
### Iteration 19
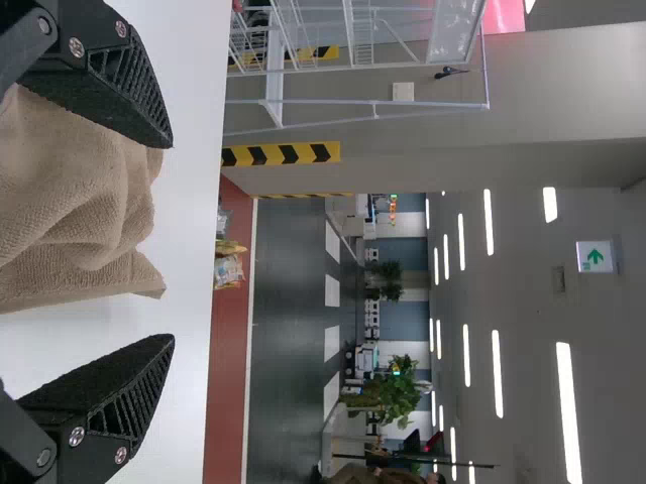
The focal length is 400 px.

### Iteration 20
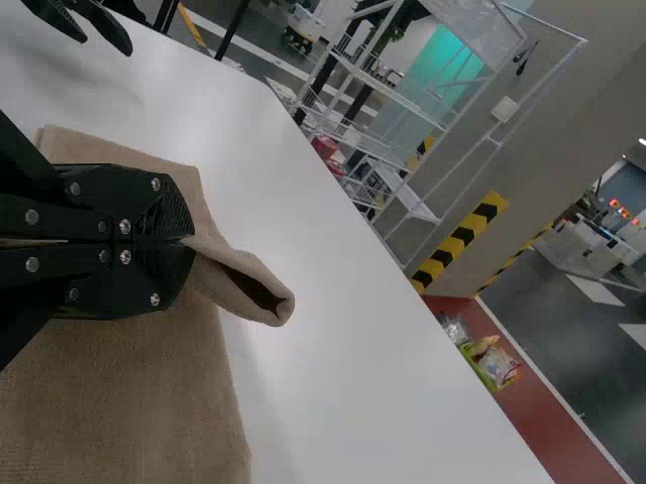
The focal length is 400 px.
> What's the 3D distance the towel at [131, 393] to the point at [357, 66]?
about 156 centimeters
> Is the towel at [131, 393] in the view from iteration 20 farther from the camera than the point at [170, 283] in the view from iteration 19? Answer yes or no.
no
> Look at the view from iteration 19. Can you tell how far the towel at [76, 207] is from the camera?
about 24 centimeters
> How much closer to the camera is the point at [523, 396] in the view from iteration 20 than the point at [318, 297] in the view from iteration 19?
375 centimeters
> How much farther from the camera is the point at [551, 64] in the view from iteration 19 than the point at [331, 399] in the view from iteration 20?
177 centimeters
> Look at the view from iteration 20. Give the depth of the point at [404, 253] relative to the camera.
about 259 centimeters
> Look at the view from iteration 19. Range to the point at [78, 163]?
about 25 centimeters
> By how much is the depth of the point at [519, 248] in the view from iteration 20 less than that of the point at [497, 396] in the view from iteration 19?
311 centimeters
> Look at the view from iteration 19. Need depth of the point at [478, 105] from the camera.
about 194 centimeters
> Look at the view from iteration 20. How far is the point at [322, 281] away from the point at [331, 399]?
about 18 centimeters
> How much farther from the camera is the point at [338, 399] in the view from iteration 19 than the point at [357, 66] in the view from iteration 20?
665 centimeters
